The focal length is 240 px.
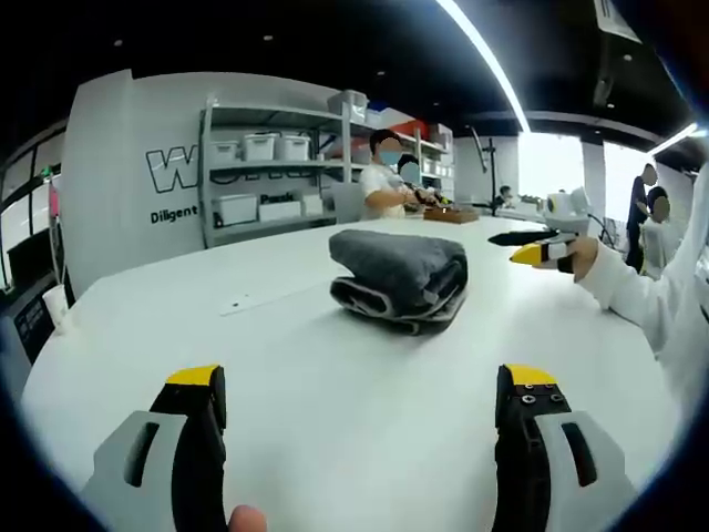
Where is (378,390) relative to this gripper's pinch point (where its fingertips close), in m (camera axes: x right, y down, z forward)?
(0.019, 0.056, 0.056)

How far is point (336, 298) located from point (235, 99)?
9.567 feet

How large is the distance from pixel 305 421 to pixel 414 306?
0.159 meters

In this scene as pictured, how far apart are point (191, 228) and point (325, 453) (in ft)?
8.455

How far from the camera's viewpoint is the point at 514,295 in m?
0.337

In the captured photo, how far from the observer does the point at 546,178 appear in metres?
4.175

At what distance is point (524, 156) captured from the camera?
4487mm

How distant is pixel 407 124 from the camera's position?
420.5 centimetres

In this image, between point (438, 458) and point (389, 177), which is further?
point (389, 177)

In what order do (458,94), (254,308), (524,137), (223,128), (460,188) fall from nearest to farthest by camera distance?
(254,308) → (223,128) → (458,94) → (524,137) → (460,188)

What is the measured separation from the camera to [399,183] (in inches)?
65.21

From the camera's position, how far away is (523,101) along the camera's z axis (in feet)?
10.504

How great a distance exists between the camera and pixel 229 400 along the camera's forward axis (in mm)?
157

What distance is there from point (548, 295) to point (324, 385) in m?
0.401

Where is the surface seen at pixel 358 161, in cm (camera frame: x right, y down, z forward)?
(-1.0, -143.6, 301.9)

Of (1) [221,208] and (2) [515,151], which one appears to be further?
(2) [515,151]

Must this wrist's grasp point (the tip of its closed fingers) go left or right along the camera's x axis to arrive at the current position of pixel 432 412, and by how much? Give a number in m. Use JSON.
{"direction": "right", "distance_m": 0.060}

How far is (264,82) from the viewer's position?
6.862 ft

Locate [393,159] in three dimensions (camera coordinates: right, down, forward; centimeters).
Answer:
(27.0, -82.6, 168.0)

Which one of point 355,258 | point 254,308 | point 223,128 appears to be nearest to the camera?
point 355,258

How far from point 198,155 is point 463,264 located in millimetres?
2631

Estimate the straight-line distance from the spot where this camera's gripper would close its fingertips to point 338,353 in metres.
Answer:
0.117

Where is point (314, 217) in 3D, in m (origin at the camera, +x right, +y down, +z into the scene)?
(-0.474, -0.502, 2.407)

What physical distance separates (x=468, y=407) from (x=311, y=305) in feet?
0.838

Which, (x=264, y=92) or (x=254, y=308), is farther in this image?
(x=264, y=92)

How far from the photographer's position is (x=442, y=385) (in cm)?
17.9

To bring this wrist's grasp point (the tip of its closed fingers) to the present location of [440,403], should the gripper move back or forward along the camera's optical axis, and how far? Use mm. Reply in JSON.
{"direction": "forward", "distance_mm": 34}
